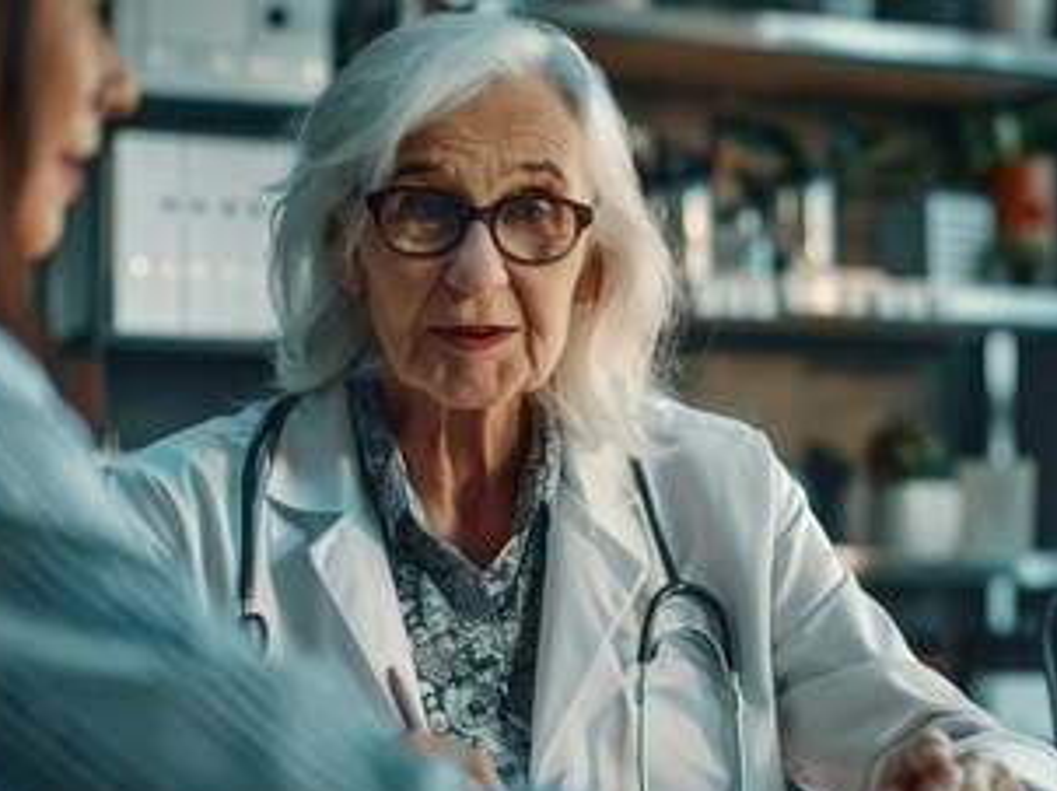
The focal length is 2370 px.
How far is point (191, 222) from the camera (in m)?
3.523
